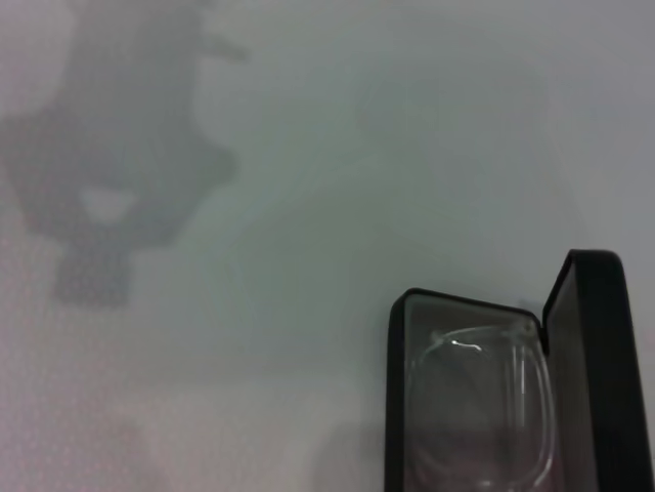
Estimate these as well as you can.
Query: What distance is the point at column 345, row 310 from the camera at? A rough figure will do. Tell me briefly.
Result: Looking through the camera, the point at column 345, row 310 is about 27 centimetres away.
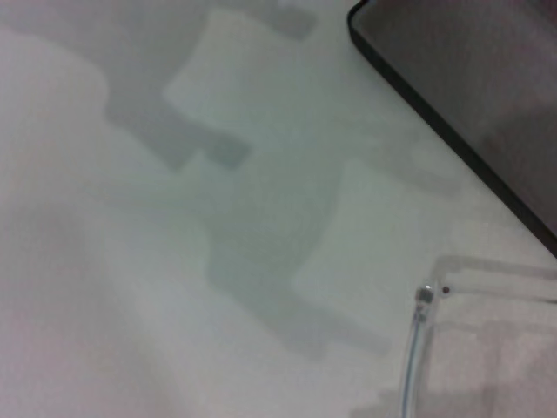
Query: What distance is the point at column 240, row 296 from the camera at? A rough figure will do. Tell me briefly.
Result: Looking through the camera, the point at column 240, row 296 is about 24 centimetres away.
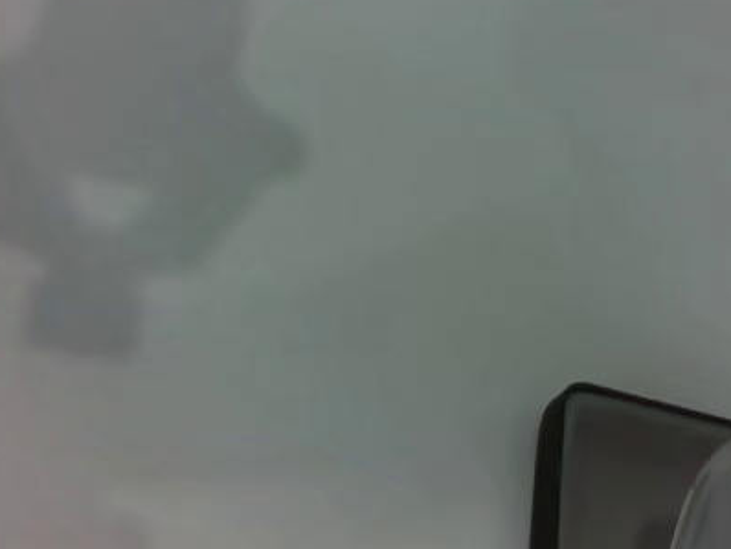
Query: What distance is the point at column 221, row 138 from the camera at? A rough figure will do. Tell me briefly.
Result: Looking through the camera, the point at column 221, row 138 is about 32 centimetres away.
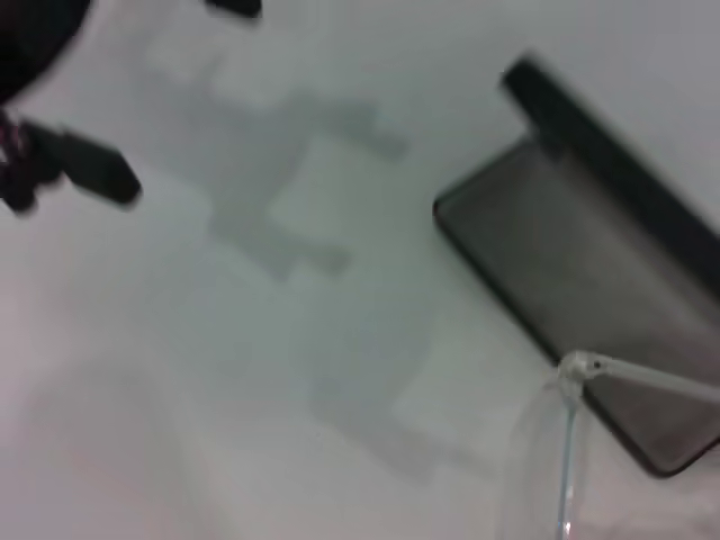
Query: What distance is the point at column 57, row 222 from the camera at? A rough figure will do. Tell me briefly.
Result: Looking through the camera, the point at column 57, row 222 is about 38 centimetres away.
